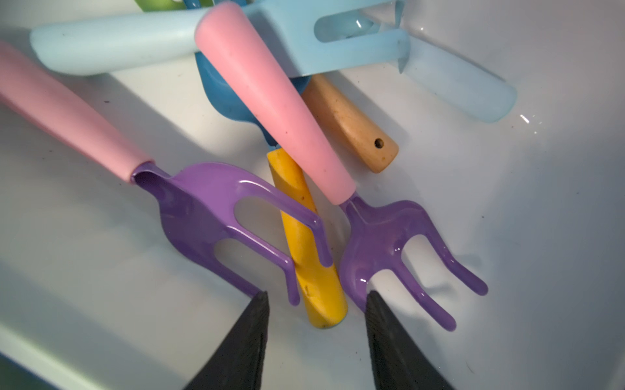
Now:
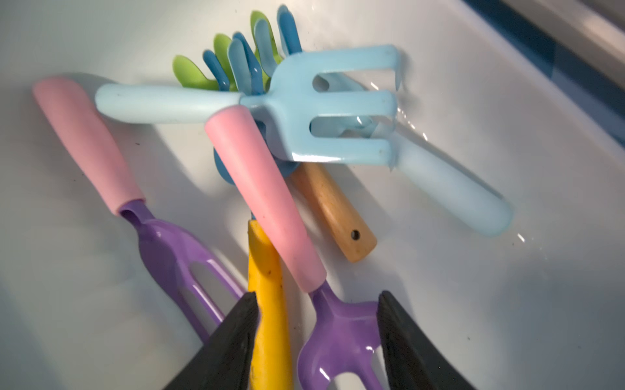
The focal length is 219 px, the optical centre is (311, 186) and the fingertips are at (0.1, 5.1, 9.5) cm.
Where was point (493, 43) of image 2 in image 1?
out of view
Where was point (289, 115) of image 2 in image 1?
[289, 21]
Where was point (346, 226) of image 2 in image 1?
[368, 136]
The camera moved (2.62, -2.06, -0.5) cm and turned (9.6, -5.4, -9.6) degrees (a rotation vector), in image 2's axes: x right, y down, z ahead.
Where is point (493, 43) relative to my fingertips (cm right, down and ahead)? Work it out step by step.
Match in image 1: out of view, so can't triangulate
Depth ~ 11.1 cm
Right of the camera ~ 9.3 cm
Down from the camera ~ -6.8 cm
Offset = (right, down, depth) - fingertips = (9.3, -6.8, 11.1) - (0.1, 5.1, 9.5) = (9.2, -11.9, 1.6) cm
Between the fingers? no
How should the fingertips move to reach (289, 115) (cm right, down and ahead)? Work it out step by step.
Match in image 1: (289, 21)
Lens distortion: small
With the camera's turn undone = (289, 21) rotated by (-9.6, 5.4, 9.6) degrees = (333, 73)
Parallax in x = 333 - 289 = 44 px
Pixels from centre = 333 - 311 = 22 px
Depth = (focal length * move right - pixels from centre * move ahead) / parallax = (219 * 2.62 - 22 * (-0.5)) / 44 = (573.78 - (-11)) / 44 = 584.78 / 44 = 13.3 cm
Right of the camera ~ -1.3 cm
Down from the camera ~ -4.1 cm
Offset = (right, down, depth) - fingertips = (-1.3, -4.1, 13.3) - (0.1, 5.1, 9.5) = (-1.4, -9.2, 3.8) cm
Between the fingers? no
